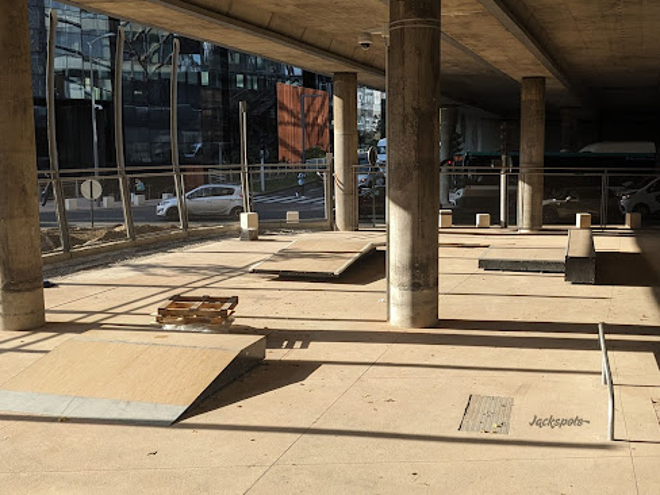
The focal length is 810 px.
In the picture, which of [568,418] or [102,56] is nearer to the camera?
[568,418]

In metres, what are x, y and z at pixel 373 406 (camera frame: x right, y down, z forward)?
(0.48, 1.73, 8.91)

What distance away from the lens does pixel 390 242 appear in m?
12.9

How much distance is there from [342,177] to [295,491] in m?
22.0

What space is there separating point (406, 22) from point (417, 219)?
294 centimetres

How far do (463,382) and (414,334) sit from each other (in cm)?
252

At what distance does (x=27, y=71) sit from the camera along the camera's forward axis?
41.2 ft

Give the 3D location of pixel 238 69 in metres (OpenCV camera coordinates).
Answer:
(-6.80, -13.25, 60.48)

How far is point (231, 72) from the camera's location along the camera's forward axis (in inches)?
2350

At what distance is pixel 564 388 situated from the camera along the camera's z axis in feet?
31.3

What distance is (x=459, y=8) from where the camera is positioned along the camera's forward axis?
58.2 ft

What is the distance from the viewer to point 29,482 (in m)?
6.94

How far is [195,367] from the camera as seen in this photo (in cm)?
946

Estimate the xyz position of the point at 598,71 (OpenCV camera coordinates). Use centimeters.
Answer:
(1042, -686, 3208)

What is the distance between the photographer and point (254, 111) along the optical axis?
63.9 m

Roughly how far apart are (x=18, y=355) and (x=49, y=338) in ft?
3.23

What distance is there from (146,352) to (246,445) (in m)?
2.58

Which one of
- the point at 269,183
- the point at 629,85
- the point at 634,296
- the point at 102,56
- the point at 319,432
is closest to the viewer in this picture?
the point at 319,432

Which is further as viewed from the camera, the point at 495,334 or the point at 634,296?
the point at 634,296

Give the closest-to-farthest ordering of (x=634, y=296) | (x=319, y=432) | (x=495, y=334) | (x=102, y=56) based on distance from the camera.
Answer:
1. (x=319, y=432)
2. (x=495, y=334)
3. (x=634, y=296)
4. (x=102, y=56)

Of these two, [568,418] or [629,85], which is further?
[629,85]

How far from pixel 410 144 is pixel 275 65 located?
56.6 metres

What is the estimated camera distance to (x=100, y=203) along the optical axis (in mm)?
29689
